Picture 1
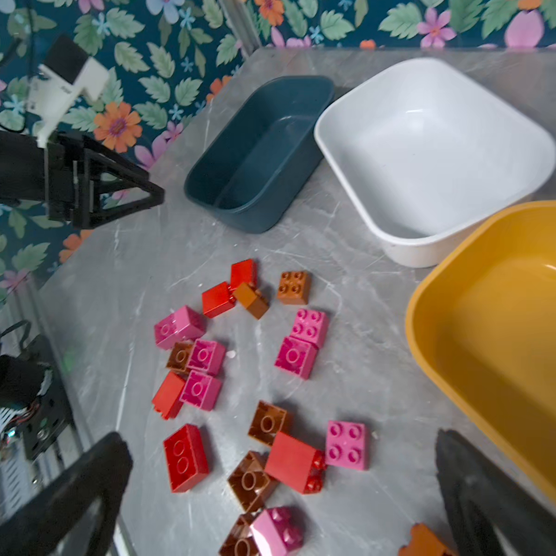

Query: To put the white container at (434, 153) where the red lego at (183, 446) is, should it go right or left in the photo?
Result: left
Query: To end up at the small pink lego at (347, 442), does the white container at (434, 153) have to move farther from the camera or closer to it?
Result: closer
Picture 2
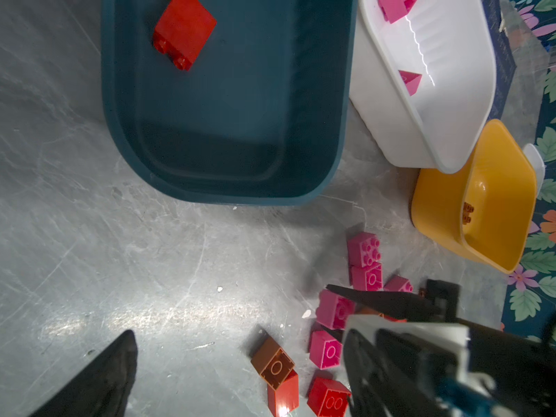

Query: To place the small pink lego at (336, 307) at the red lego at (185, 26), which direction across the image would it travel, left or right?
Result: left
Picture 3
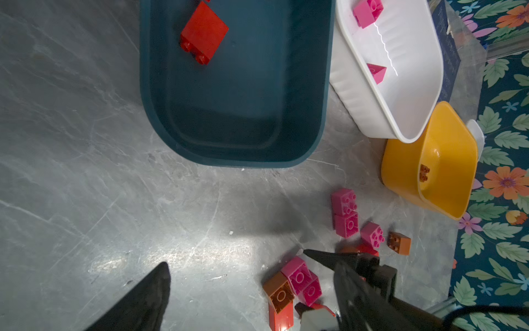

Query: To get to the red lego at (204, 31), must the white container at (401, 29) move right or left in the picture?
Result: left
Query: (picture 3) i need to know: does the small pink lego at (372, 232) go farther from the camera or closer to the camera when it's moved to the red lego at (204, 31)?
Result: closer
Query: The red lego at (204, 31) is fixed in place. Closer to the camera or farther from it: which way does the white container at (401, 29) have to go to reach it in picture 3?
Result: closer
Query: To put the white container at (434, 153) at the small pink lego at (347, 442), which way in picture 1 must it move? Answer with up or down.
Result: down
